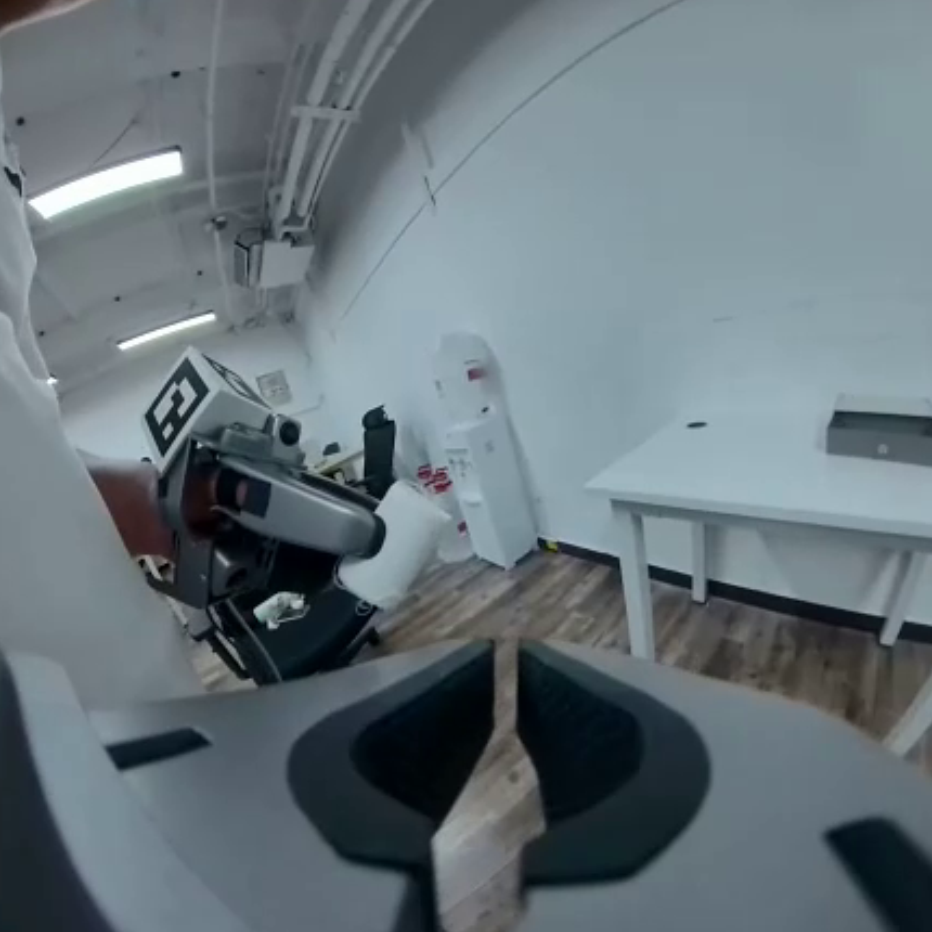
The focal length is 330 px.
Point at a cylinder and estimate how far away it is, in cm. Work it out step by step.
Position in the image: (393, 542)
Edge pixels: (362, 597), (427, 500)
Apparent size = √((427 - 362)² + (597 - 500)²) = 117 px
Actual size ≈ 6.5 cm
Depth = focal length · actual size / apparent size = 330 · 6.5 / 117 = 18.3 cm
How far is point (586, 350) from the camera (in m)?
1.229
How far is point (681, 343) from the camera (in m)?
0.955
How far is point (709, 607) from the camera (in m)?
1.173
